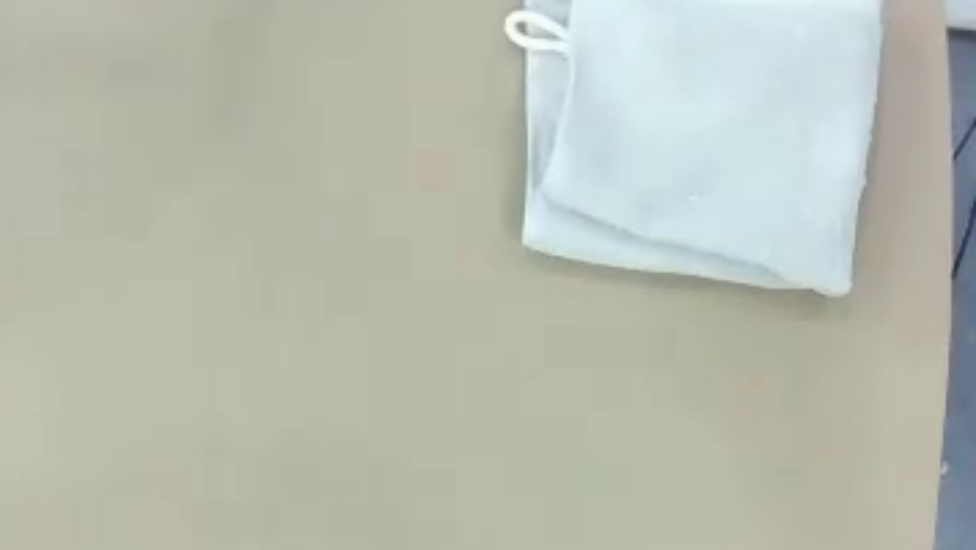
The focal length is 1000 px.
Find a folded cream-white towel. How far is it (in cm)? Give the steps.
Location: (705, 116)
Endpoints: (527, 94), (870, 141)
Span in pixels = sqrt((870 - 527)^2 + (141 - 94)^2) = 346 px
Physical span ≈ 18.9 cm
Distance = focal length * physical span / span in pixels = 1000 * 18.9 / 346 = 54.6 cm
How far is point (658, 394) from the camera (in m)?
0.534
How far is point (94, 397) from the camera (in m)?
0.563
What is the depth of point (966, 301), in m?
1.376
